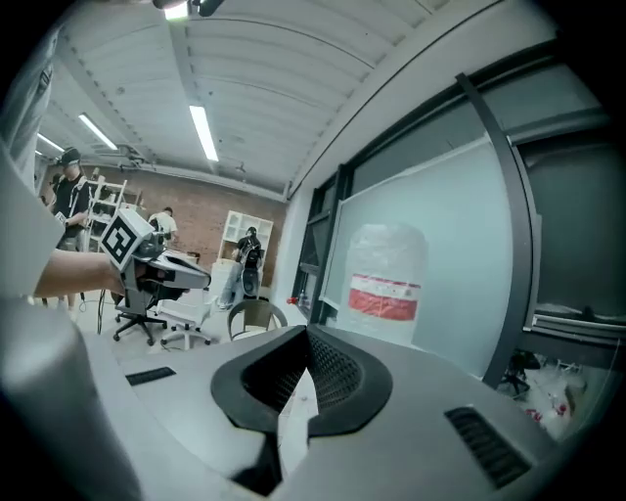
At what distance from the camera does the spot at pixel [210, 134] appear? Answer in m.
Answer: About 1.463 m from the camera.
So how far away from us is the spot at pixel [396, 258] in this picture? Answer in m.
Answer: 0.351 m, roughly.
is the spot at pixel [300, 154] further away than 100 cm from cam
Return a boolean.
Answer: true
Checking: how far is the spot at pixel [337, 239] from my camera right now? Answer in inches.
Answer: About 70.4 in from the camera.
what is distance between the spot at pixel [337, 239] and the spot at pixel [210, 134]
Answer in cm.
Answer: Approximately 224.8 cm.
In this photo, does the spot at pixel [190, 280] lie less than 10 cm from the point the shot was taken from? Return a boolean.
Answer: false
